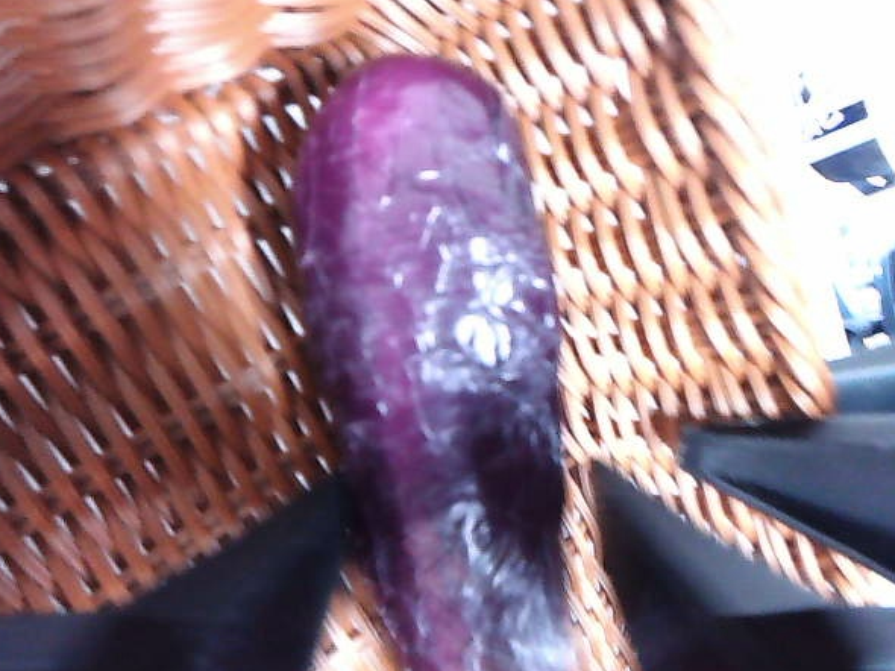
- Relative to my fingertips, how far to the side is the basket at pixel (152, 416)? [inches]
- left 2.3 inches
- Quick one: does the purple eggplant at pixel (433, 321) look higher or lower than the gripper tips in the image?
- higher
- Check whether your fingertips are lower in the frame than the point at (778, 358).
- yes
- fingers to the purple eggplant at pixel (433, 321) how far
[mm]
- 47 millimeters
